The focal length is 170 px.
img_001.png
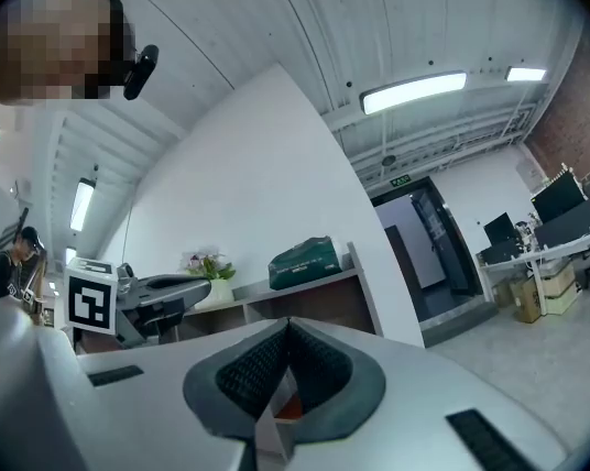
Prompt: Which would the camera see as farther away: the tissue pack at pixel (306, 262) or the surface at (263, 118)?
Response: the surface at (263, 118)

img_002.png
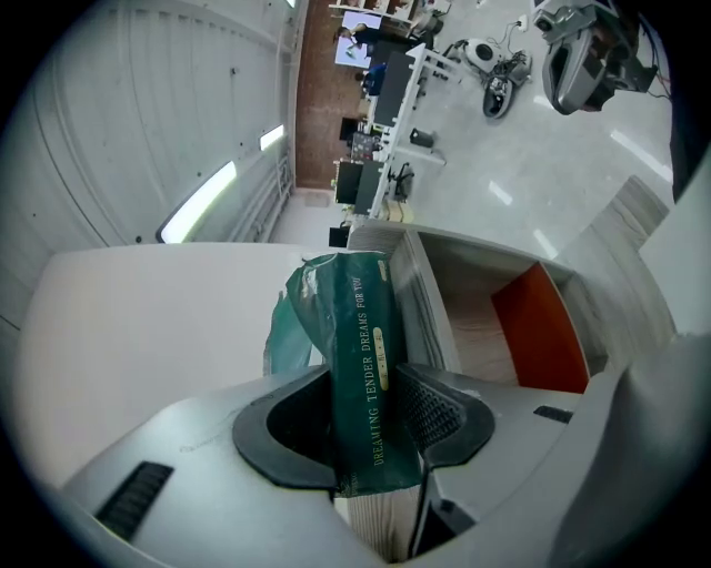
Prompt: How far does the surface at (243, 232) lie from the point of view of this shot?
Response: 238 cm

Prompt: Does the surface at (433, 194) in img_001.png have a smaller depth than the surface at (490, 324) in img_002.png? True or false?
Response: false

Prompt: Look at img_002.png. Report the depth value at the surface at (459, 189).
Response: 165 cm

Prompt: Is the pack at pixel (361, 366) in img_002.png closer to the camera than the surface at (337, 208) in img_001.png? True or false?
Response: true

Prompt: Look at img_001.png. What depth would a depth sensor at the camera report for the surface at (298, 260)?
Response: 35 cm

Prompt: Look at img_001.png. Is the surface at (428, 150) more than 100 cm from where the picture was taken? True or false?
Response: true

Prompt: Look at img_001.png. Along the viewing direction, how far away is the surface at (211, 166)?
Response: 81 cm

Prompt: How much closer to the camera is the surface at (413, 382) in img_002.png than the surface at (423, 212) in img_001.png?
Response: 288 cm

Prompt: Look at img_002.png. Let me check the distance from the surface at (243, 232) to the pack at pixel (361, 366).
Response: 312 cm

